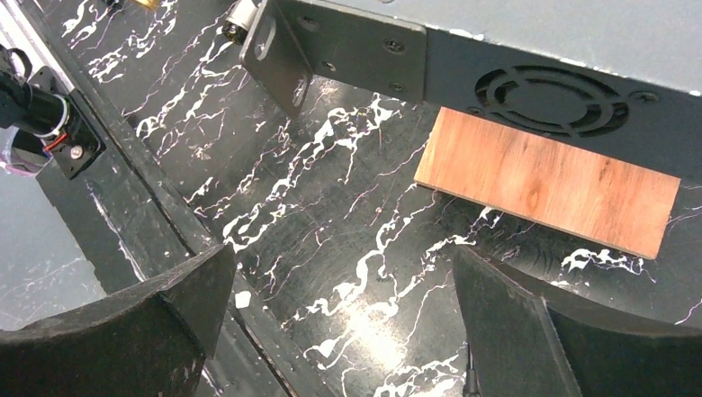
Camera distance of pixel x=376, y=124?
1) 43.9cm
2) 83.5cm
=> 1) 43.9cm
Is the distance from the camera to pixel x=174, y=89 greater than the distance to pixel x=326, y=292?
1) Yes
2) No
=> 1) Yes
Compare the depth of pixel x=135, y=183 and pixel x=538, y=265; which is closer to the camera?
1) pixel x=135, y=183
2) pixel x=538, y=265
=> 2) pixel x=538, y=265
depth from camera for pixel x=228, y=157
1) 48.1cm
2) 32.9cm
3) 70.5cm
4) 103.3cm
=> 1) 48.1cm
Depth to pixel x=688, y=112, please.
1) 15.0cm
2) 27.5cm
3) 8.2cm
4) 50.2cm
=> 3) 8.2cm
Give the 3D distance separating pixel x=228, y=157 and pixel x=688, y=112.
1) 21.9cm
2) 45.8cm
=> 2) 45.8cm
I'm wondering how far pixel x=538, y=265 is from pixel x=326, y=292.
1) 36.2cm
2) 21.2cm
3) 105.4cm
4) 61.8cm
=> 2) 21.2cm
